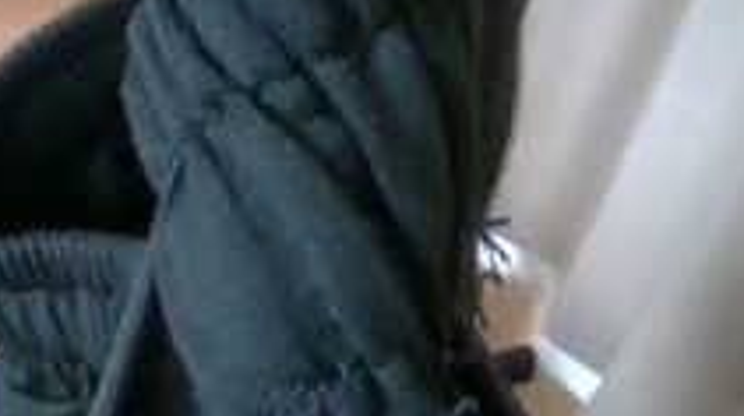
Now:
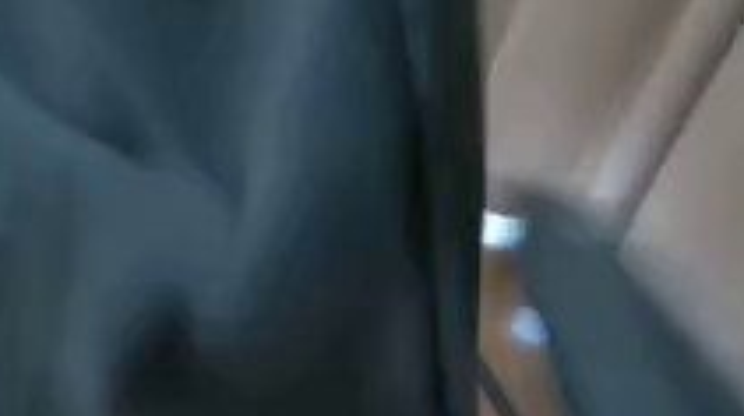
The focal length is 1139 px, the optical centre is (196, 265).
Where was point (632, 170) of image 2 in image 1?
out of view
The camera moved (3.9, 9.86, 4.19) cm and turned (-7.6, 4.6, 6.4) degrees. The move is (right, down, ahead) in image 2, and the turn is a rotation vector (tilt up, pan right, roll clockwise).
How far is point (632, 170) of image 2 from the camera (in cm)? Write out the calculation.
Same point in image 1: out of view, so can't triangulate
Estimated depth ≈ 108.7 cm
